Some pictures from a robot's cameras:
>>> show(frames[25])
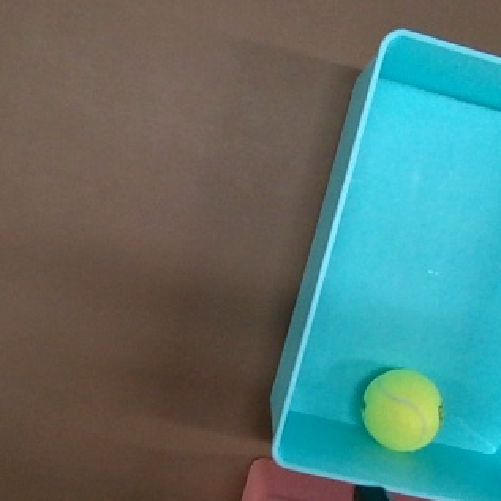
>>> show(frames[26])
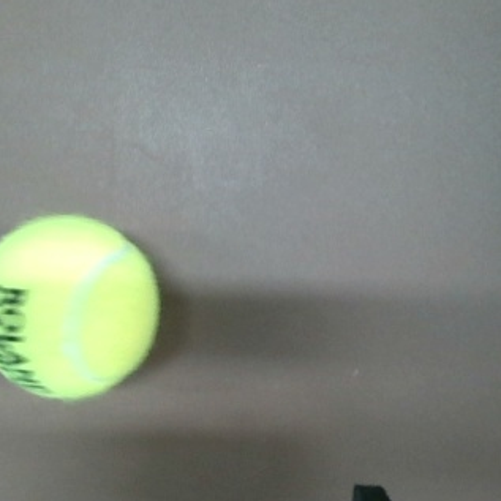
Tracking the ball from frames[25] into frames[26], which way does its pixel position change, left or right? left
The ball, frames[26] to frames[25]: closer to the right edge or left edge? right edge
